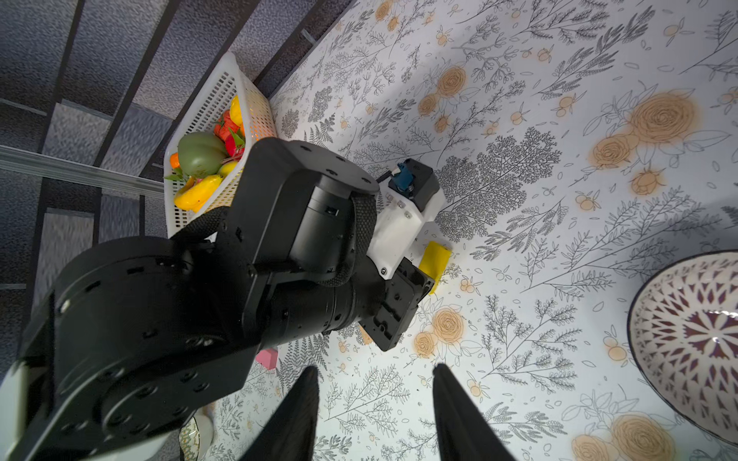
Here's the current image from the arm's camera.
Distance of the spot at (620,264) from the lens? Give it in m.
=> It's about 0.241 meters away.
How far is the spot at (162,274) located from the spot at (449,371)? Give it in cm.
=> approx 13.2 centimeters
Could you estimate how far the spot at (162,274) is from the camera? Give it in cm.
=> Its depth is about 12.1 centimeters.
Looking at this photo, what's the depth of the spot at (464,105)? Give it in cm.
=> Looks like 34.5 centimeters.
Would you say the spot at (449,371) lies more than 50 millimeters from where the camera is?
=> yes
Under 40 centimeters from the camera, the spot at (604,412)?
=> yes
